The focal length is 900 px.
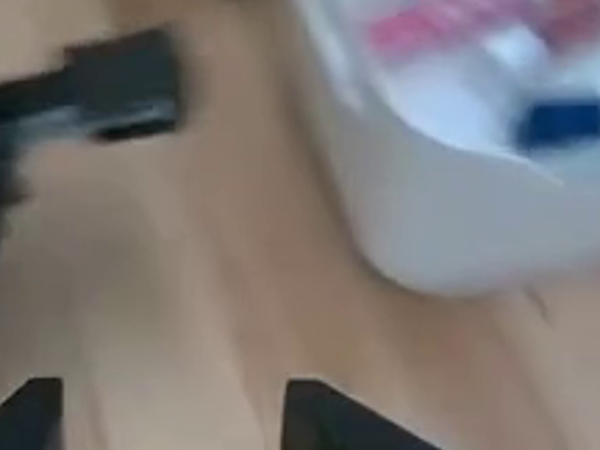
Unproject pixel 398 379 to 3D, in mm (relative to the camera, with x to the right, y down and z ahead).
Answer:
(27, 46, 277)

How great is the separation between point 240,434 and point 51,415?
17.6 centimetres

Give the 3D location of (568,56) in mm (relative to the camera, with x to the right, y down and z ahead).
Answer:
(90, -58, 345)

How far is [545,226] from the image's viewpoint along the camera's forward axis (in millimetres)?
268

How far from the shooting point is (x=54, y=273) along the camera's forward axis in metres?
0.284

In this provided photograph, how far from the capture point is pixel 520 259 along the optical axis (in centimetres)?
28.4

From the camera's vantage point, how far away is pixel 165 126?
23.0cm

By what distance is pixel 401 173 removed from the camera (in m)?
0.247

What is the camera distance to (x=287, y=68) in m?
0.341

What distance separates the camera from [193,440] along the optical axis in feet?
0.849

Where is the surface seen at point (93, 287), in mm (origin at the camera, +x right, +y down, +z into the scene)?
(-67, 20, 283)

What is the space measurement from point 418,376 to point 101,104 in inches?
4.95

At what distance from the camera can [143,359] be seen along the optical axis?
0.271 m

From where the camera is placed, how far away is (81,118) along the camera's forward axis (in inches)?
8.67
